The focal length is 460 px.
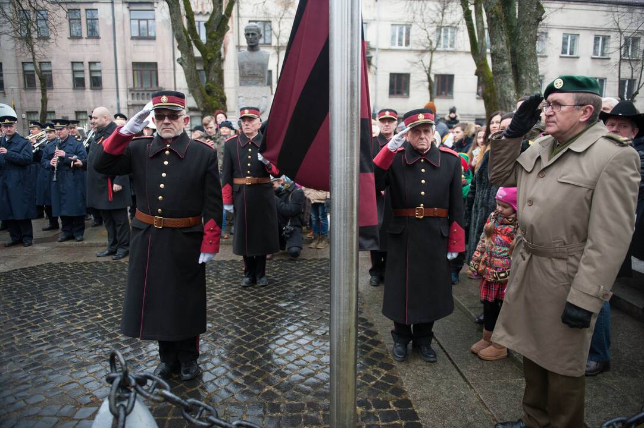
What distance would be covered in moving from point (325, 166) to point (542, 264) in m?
1.43

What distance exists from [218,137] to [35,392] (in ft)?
22.4

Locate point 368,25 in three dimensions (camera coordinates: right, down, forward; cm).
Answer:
(344, -1411, 3428)

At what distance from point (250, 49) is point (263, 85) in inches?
30.7

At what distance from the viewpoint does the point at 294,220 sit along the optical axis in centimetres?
760

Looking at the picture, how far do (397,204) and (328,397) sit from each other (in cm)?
171

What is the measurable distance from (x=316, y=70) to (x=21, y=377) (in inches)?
138

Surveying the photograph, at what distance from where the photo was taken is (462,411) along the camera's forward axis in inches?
126

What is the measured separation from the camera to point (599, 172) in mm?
2408

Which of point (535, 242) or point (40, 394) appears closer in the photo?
point (535, 242)

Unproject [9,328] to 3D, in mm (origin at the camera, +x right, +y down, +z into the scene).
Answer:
(-3202, 1173, 4699)

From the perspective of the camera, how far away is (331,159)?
5.26 ft

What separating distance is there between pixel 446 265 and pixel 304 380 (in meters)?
1.54

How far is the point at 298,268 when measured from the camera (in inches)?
273

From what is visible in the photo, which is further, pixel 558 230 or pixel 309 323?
pixel 309 323

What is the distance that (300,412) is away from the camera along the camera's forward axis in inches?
126

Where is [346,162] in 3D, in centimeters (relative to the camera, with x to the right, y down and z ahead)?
(8, -18, 157)

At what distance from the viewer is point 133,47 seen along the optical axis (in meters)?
32.9

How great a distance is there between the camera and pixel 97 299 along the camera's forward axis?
554 cm

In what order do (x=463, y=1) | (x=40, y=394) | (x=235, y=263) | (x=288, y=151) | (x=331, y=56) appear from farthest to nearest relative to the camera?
1. (x=463, y=1)
2. (x=235, y=263)
3. (x=40, y=394)
4. (x=288, y=151)
5. (x=331, y=56)

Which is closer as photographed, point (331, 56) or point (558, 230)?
point (331, 56)

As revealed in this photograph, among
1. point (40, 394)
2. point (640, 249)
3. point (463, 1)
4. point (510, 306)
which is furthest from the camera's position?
point (463, 1)

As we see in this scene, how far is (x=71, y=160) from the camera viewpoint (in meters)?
8.48
